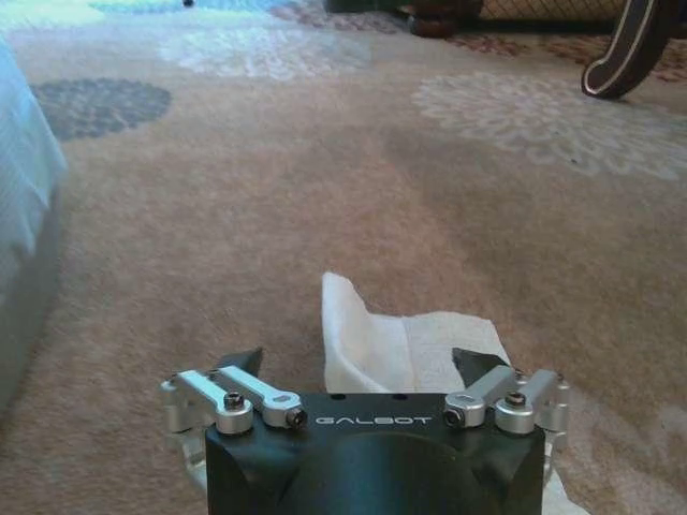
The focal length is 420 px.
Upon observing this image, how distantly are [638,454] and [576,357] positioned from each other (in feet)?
0.228

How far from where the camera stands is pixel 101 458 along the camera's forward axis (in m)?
0.225

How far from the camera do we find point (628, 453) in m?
0.238

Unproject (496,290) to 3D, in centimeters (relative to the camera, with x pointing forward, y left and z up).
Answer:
(34.6, -13.0, -2.5)

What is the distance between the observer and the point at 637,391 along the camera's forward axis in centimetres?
27.2

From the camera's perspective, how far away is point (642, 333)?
0.314 m

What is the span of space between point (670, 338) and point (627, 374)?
6.2 cm

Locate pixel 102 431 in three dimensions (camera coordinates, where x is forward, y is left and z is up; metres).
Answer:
(0.237, 0.135, -0.098)

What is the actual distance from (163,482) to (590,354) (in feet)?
0.935

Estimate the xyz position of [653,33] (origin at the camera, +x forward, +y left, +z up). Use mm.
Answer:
(692, -522, 375)

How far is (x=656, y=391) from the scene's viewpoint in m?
0.273

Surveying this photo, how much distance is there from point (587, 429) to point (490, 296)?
119 mm

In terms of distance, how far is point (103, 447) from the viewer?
0.753 feet

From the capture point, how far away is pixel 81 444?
0.760ft

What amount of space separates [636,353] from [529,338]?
0.244 feet

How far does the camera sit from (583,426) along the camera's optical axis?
0.250 m

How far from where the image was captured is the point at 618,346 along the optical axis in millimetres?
303
